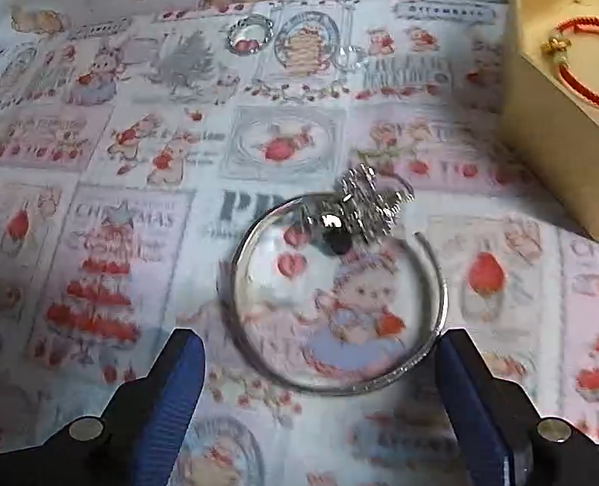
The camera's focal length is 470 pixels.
Prompt: Distance of pixel (17,470) from the lens? No need to be exact.
Response: 3 inches.

Prompt: Of pixel (46,373) and pixel (114,158), which lies nearer to the camera?
Response: Pixel (46,373).

Prompt: depth of pixel (106,392)
No need to be exact.
Response: 5 inches.

Prompt: Tell me the distance between pixel (106,392) and pixel (17,470). No need to be exact.
Response: 3 inches.

Prompt: How far is pixel (234,184) away from pixel (46,373)? No need to be exact.
Response: 4 inches.

